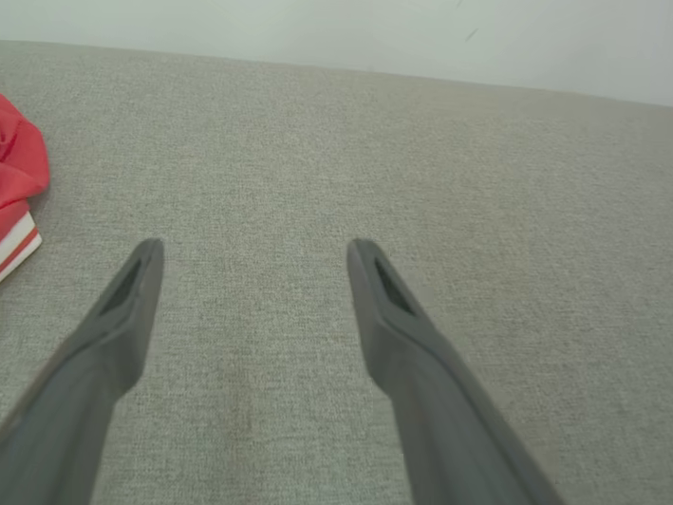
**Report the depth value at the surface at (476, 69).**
0.631m

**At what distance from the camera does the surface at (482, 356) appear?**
0.232m

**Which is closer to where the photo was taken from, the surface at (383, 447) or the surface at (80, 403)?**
The surface at (80, 403)

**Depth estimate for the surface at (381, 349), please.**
0.087m

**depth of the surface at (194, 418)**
0.180m

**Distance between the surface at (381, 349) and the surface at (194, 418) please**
0.121m

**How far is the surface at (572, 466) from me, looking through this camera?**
0.217m

